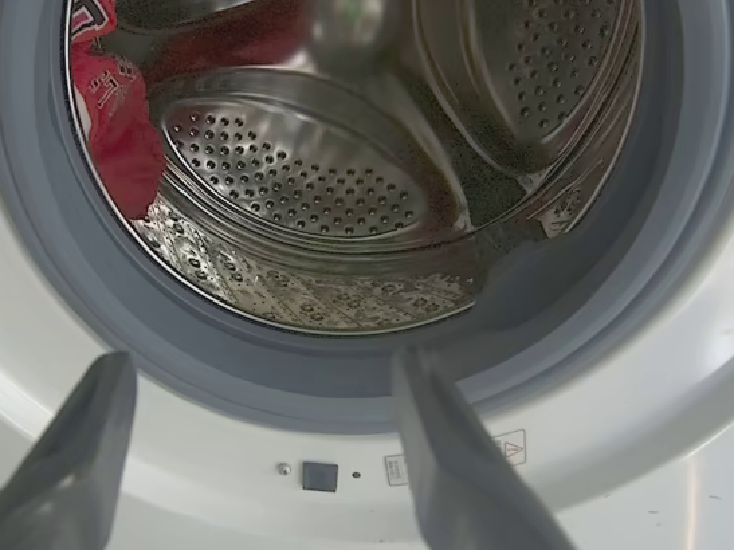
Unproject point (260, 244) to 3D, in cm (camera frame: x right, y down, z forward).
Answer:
(-12.5, -3.5, 76.3)

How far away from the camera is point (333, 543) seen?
1.360 feet

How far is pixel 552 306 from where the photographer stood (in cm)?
37.2

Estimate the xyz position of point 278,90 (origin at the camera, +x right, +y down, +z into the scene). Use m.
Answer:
(-0.094, -0.190, 0.695)

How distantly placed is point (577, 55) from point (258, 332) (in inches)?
16.46

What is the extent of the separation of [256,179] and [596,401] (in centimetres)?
47.8

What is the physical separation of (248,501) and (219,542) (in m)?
0.035

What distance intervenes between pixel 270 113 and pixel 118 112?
21.0cm

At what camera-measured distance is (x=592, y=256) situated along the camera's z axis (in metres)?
0.360

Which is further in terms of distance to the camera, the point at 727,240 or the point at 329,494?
the point at 329,494

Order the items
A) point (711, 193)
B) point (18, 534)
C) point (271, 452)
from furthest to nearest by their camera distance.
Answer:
1. point (271, 452)
2. point (711, 193)
3. point (18, 534)

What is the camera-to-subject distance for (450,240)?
2.548ft

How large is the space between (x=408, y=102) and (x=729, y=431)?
44.4 cm

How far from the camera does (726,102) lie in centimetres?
30.4

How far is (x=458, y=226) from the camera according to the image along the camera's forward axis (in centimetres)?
77.1

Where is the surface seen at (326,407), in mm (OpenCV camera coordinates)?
(-25, 77, 384)

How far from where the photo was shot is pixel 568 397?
0.379m

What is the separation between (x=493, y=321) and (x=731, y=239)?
0.126m

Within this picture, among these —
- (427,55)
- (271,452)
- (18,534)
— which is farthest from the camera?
(427,55)

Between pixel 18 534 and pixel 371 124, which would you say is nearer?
pixel 18 534

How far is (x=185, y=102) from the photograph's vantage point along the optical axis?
0.700 metres

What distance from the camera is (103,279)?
0.356 metres

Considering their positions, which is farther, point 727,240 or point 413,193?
point 413,193
